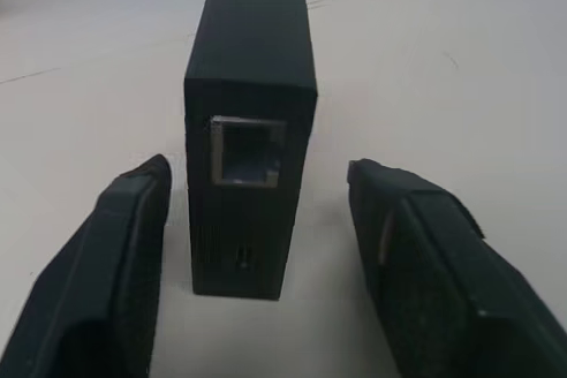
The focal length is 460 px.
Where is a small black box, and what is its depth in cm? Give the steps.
Pixel: (250, 122)
Edges: (186, 127), (309, 135)
Span in the image = √((309 − 186)² + (135 − 127)²) = 123 px
True span ≈ 2.0 cm
Distance from the camera = focal length × true span ÷ span in the image = 460 × 2.0 ÷ 123 = 7.5 cm
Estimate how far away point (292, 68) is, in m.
0.070
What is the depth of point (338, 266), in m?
0.099
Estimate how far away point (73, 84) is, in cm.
16.6
